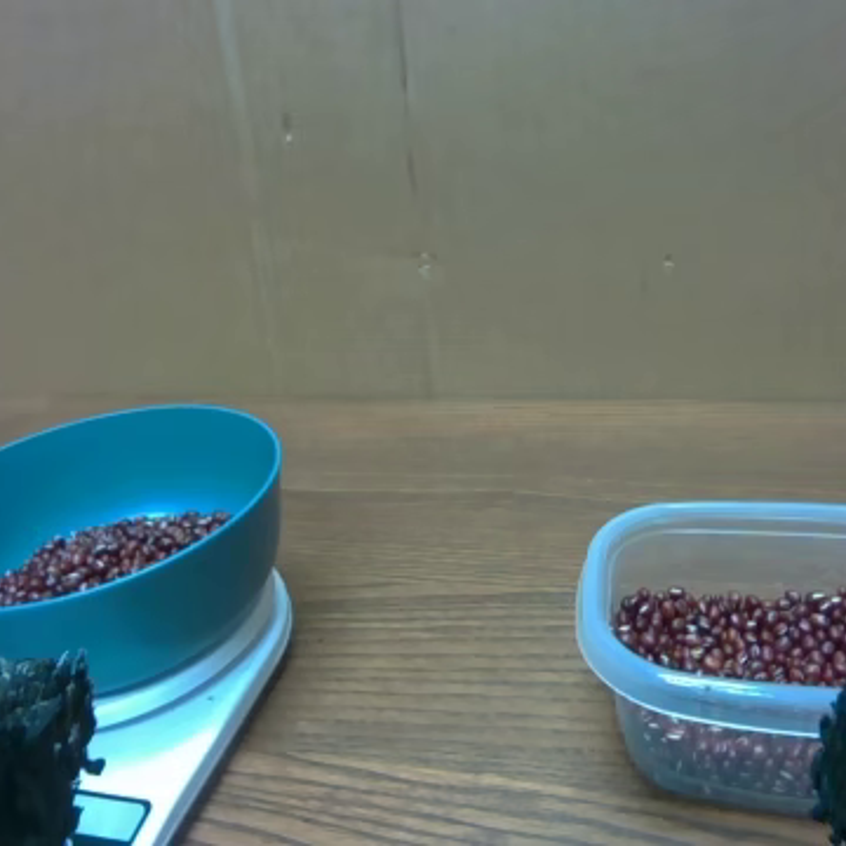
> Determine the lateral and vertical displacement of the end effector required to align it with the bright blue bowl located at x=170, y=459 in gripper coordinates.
16.1 cm to the left, then 11.7 cm down
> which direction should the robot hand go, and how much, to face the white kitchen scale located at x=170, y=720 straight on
12.4 cm to the left, then 17.2 cm down
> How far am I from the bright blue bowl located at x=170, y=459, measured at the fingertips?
35.0 cm
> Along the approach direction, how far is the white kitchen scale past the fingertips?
16.1 cm
